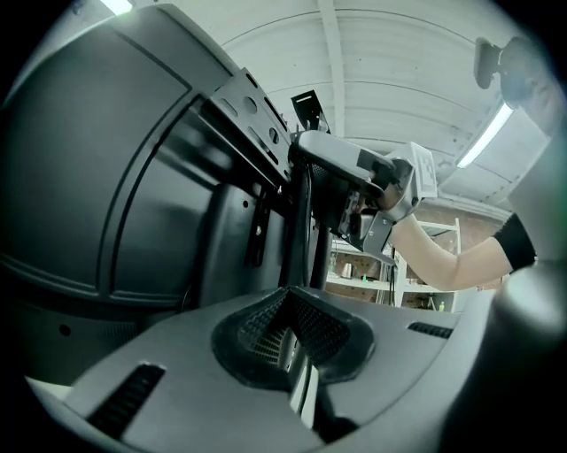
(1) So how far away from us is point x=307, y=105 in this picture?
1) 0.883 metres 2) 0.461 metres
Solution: 2)
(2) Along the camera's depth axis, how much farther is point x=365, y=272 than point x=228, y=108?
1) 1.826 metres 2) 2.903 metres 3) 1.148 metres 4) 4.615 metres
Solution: 1)
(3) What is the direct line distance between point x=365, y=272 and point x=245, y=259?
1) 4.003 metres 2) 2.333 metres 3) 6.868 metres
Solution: 2)
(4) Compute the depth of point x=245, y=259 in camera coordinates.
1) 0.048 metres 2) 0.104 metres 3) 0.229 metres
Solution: 3)
